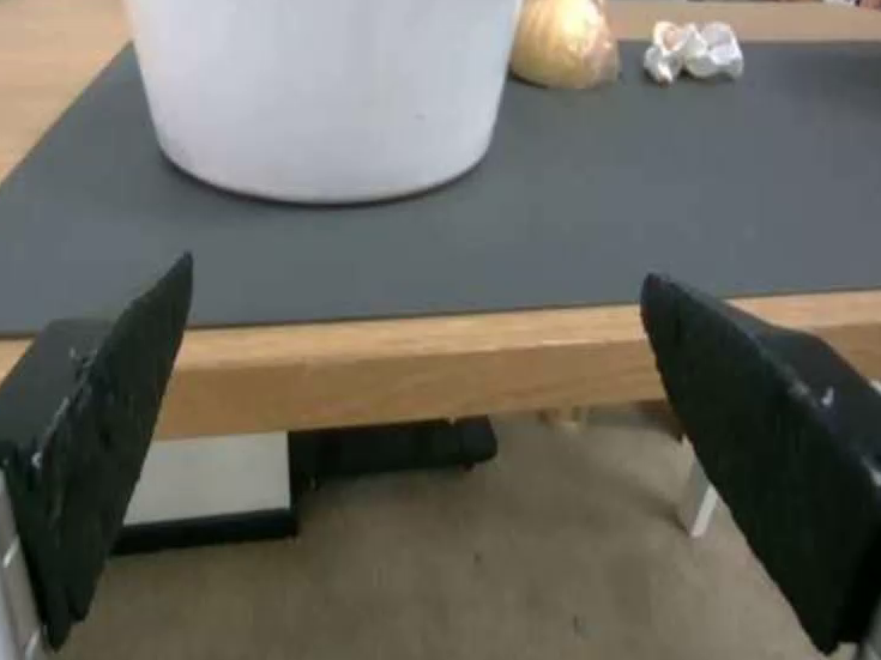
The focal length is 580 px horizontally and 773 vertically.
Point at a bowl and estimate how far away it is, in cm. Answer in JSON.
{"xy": [324, 49], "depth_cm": 23.3}
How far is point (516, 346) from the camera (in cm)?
21.6
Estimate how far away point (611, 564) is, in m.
1.135
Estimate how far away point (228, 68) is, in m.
0.238
